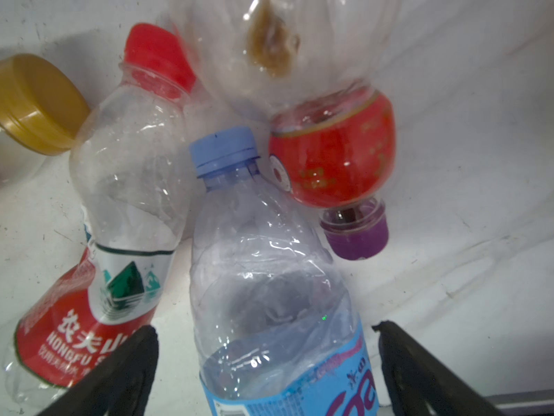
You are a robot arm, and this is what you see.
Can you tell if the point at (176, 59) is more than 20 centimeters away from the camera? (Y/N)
N
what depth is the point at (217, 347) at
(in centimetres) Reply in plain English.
Approximately 10.9 centimeters.
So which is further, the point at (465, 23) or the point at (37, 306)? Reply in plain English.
That would be the point at (465, 23).
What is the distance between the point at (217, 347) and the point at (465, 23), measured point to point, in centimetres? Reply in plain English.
That's roughly 19.6 centimeters.
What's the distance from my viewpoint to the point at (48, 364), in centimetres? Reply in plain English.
9.2 centimeters, roughly.
